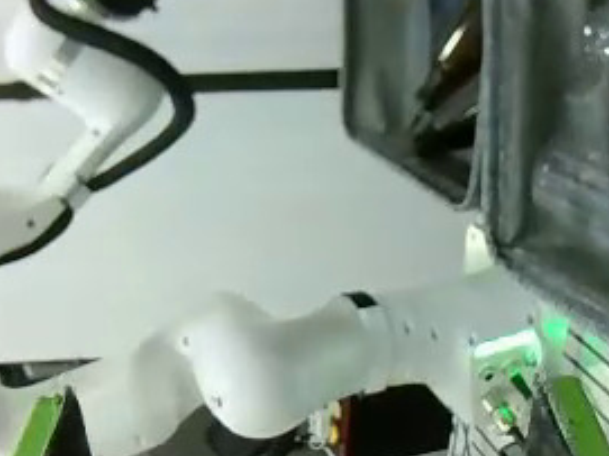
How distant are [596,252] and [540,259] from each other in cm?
3.8

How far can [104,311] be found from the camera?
1664 millimetres

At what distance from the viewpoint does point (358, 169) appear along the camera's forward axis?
5.047 feet

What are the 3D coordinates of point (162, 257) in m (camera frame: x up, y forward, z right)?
(-0.059, 1.596, -0.278)

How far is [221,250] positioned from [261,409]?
864 millimetres

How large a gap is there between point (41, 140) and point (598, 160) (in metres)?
1.020

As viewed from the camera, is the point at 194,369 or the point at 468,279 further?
the point at 468,279

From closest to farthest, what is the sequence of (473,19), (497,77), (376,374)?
(497,77) → (473,19) → (376,374)

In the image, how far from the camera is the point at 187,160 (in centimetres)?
145.1

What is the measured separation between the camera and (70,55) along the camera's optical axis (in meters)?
0.779

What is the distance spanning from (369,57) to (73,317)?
105.8 centimetres

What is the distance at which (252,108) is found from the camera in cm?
139.6

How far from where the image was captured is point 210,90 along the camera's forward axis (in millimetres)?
1245

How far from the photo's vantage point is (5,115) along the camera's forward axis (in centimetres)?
126.1

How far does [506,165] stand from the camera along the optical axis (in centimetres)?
53.8

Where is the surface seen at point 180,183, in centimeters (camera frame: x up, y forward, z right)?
(8.1, 148.0, -22.5)

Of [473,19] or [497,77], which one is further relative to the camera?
[473,19]

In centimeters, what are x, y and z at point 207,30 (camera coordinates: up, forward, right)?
(30.8, 124.7, -15.1)

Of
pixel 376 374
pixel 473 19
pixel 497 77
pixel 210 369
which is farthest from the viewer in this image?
pixel 376 374

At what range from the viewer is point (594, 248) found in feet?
1.683

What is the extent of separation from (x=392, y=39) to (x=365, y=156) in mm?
691

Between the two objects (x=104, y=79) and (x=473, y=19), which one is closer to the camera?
(x=473, y=19)

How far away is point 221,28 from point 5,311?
0.783m
